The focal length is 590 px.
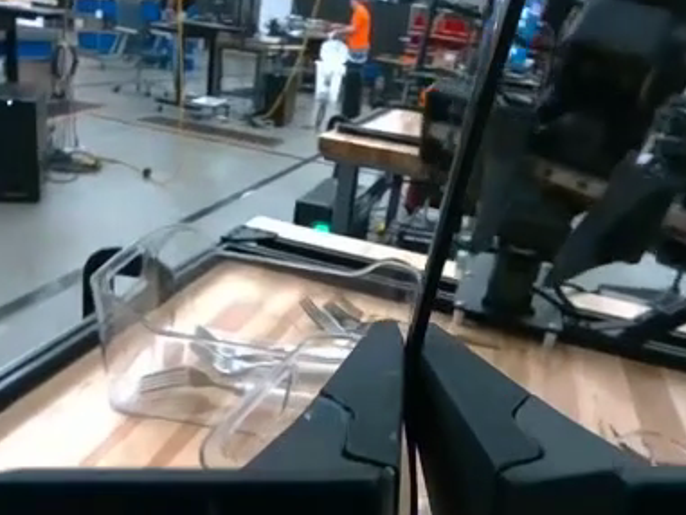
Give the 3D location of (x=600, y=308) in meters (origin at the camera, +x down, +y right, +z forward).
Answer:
(0.065, 0.328, 0.735)

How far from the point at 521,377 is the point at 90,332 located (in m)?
0.420

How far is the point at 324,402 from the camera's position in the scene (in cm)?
7.2

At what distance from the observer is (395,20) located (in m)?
4.991

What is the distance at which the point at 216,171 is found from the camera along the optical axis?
436.3 cm

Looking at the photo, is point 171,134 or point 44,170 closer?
point 44,170

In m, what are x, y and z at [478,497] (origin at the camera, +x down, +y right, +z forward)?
(0.027, 0.015, 0.066)

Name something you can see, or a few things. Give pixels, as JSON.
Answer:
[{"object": "slim black utensil", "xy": [452, 189]}]

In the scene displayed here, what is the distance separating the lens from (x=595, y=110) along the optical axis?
0.304 m

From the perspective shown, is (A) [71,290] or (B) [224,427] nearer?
(B) [224,427]

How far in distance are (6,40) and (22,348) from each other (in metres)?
2.706

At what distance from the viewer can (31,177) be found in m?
3.378

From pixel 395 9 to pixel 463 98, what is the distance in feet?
16.671

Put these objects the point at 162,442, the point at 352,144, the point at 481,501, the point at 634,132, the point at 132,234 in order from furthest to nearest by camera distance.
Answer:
1. the point at 132,234
2. the point at 352,144
3. the point at 162,442
4. the point at 634,132
5. the point at 481,501

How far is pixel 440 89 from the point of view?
0.350 m

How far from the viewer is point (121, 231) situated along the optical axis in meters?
3.116

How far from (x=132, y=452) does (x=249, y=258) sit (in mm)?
358

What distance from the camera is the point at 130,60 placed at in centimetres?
579.2
